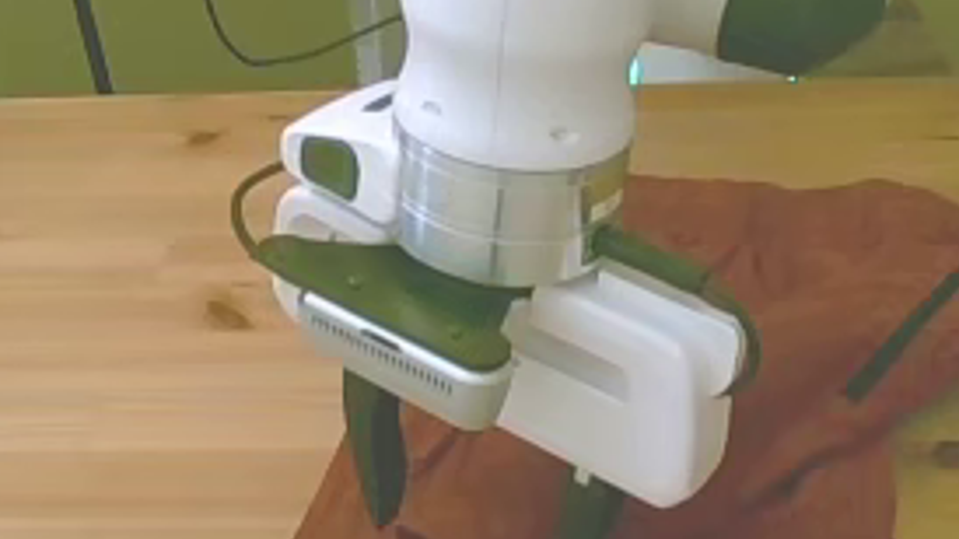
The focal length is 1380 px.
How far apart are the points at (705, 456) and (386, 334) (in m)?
0.136
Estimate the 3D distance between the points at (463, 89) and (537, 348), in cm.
11.1
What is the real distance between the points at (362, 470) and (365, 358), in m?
0.060
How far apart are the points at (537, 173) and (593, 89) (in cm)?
3.4
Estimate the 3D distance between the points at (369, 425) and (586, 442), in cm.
12.1
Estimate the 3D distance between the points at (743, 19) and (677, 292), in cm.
10.6
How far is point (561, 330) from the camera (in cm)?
49.8
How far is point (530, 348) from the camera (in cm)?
51.4
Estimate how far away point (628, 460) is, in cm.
50.1
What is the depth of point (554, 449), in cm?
52.3
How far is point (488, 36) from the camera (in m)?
0.438
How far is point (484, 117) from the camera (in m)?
0.456
